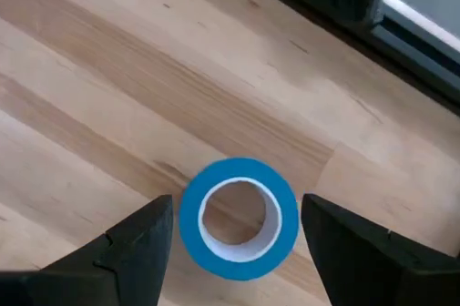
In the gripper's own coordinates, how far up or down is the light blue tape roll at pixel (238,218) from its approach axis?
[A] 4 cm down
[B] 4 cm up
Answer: A
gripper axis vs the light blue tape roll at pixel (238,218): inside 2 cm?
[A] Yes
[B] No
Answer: B
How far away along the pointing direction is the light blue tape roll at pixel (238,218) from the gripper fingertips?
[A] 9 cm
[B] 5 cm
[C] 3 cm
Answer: B
